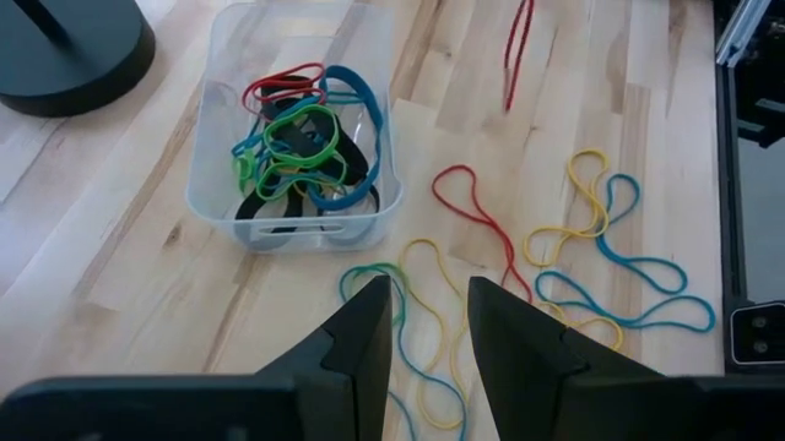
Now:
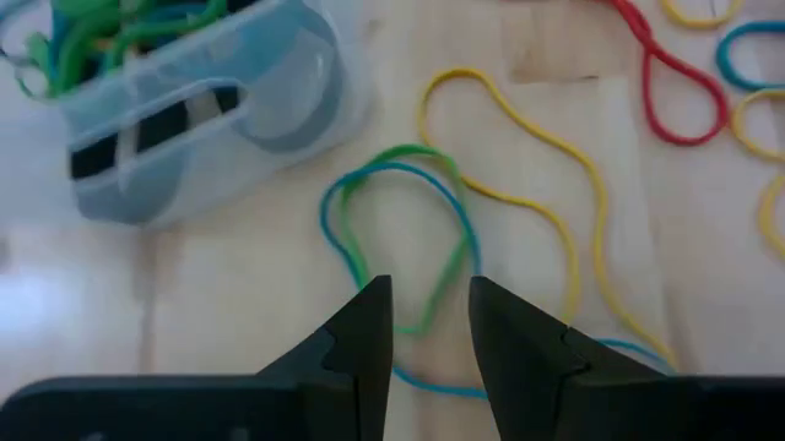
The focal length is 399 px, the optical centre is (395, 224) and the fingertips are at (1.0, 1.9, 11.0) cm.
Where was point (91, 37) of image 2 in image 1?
[277, 167]
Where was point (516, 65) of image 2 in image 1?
[454, 248]
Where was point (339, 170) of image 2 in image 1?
[356, 263]
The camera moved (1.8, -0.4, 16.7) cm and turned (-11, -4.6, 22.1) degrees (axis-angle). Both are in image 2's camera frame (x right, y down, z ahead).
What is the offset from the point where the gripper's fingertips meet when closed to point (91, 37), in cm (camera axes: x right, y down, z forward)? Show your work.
Same point in image 1: (277, 167)
Lens distortion: small
Without the rotation = (277, 167) rotated by (11, 4.6, -22.1) degrees = (279, 134)
Shift in x = 279 - 91 = 188 px
Pixels from centre = 279 - 395 = -116 px
Depth = (focal length * move right - pixels from centre * move ahead) / shift = (399 * 1.8 - (-116) * 16.7) / 188 = (718.2 - (-1937.2)) / 188 = 2655.4 / 188 = 14.1 cm
Right of the camera ~ -10.9 cm
Down from the camera ~ -6.7 cm
Offset = (right, down, depth) - fingertips = (-10.9, -6.7, 14.1) - (1.0, 1.9, 11.0) = (-11.9, -8.6, 3.1) cm
Between the fingers? no
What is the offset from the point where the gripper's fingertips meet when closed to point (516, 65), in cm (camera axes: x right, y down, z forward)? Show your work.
Same point in image 1: (454, 248)
Lens distortion: small
Without the rotation = (454, 248) rotated by (11, 4.6, -22.1) degrees = (477, 142)
Shift in y = 142 - 65 = 77 px
Pixels from centre = 142 - 224 = -82 px
Depth = (focal length * move down - pixels from centre * move ahead) / shift = (399 * (-0.4) - (-82) * 16.7) / 77 = (-159.6 - (-1369.4)) / 77 = 1209.8 / 77 = 15.7 cm
Right of the camera = (x - centre x) * depth / focal length = (516 - 395) * 15.7 / 399 = 4.8 cm
Down from the camera = (y - centre y) * depth / focal length = (65 - 224) * 15.7 / 399 = -6.3 cm
Offset = (right, down, depth) - fingertips = (4.8, -6.3, 15.7) - (1.0, 1.9, 11.0) = (3.8, -8.2, 4.7) cm
Between the fingers? no
